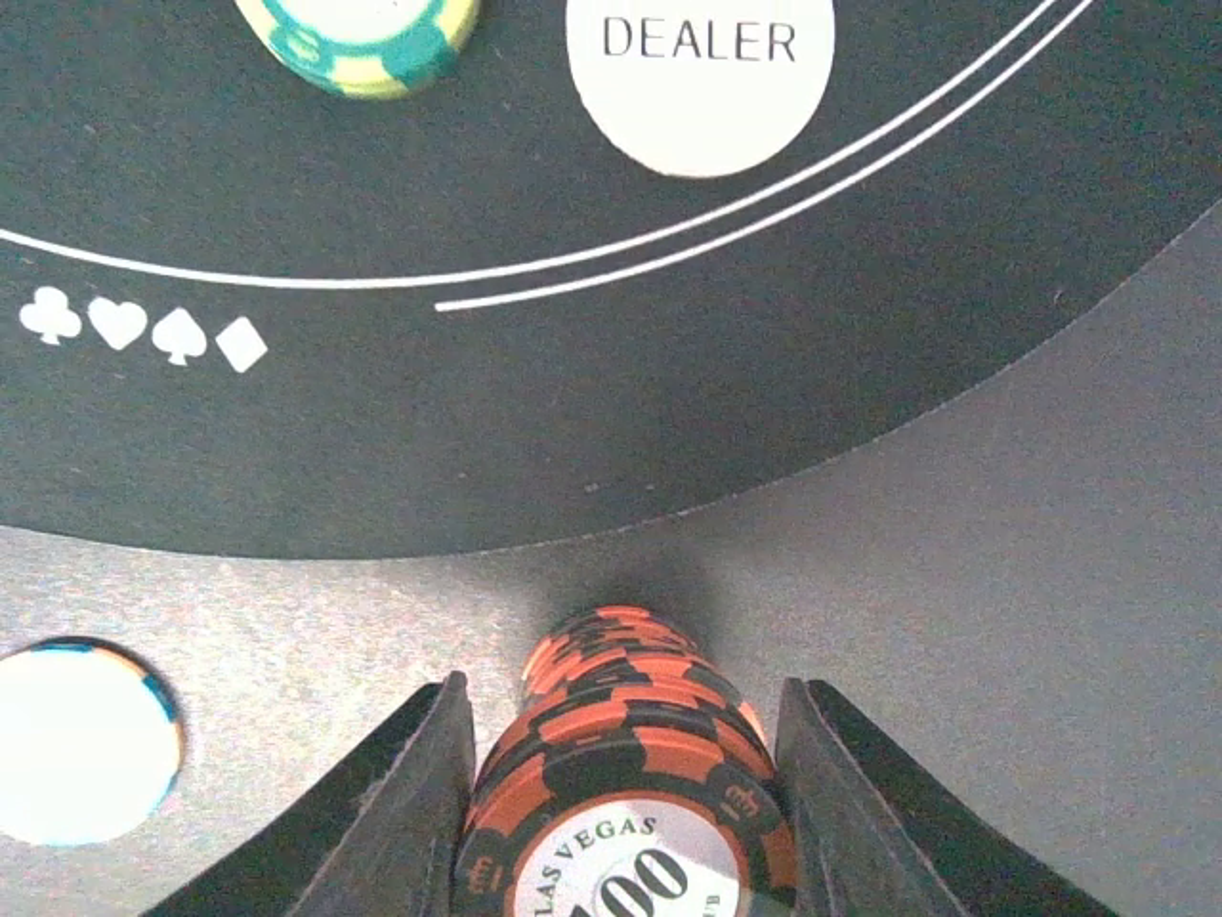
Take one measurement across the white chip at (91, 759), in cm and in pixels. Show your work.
Physical size ≈ 3.9 cm
Endpoints: (91, 646), (91, 843)
Apparent size = 843 − 646 = 197 px
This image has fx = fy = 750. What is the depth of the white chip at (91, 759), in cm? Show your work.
Depth = focal length × physical size / apparent size = 750 × 3.9 / 197 = 14.8 cm
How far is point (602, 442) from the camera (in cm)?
14.2
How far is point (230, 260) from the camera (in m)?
0.13
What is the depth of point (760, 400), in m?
0.14
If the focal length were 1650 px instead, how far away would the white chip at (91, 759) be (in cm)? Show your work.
Depth = focal length × physical size / apparent size = 1650 × 3.9 / 197 = 32.7 cm
